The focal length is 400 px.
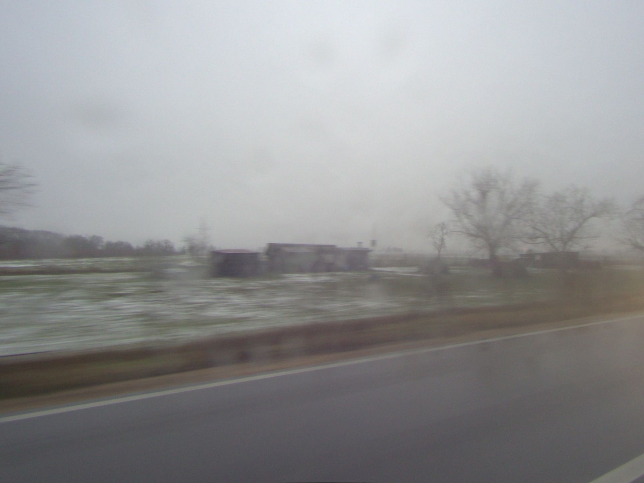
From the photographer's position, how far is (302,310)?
48.7 feet

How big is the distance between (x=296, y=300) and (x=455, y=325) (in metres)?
10.0

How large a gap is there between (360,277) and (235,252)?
11.0 meters

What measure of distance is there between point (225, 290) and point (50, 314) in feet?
30.1

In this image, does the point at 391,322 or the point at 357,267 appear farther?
the point at 357,267

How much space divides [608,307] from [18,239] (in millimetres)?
38425

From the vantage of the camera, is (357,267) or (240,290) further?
(357,267)

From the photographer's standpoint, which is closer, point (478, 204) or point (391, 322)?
point (391, 322)

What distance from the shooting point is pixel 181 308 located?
15552mm

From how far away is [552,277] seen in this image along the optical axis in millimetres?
15087

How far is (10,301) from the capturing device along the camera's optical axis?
17860 mm

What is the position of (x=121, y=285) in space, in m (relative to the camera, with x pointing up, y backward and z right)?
(-2.65, -25.00, -12.52)

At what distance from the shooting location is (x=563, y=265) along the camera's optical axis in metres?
15.6

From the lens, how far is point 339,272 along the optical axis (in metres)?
37.9

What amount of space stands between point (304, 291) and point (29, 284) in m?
17.2

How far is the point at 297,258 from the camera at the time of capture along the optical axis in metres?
42.2

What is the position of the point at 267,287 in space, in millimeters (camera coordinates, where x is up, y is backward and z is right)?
(-2716, -24022, -3272)

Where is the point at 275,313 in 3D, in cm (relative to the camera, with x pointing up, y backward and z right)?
(-247, -1418, -164)

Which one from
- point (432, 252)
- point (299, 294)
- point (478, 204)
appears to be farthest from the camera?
point (478, 204)

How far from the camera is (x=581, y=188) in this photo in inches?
1549

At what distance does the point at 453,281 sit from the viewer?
29.9 meters

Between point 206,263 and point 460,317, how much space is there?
26.7 metres

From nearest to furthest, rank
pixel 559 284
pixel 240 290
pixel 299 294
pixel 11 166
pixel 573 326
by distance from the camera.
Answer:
1. pixel 573 326
2. pixel 559 284
3. pixel 299 294
4. pixel 240 290
5. pixel 11 166
